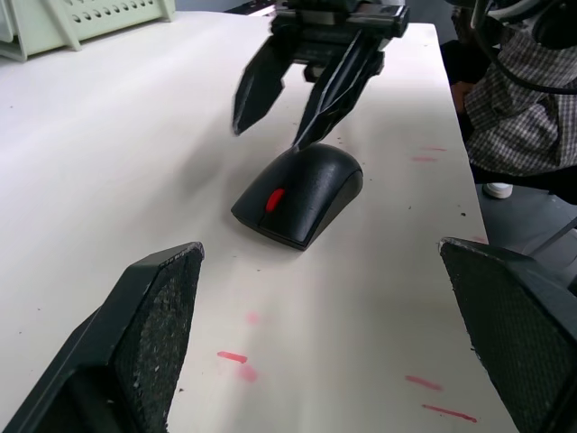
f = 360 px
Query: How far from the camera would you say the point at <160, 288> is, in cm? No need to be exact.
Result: 7
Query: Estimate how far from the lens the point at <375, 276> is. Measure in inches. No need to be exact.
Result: 8
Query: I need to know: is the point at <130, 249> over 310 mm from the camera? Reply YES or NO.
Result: NO.
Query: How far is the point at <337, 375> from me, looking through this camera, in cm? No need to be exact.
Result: 15
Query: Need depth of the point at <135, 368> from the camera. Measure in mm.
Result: 61
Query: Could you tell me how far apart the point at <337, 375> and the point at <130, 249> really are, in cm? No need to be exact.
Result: 14
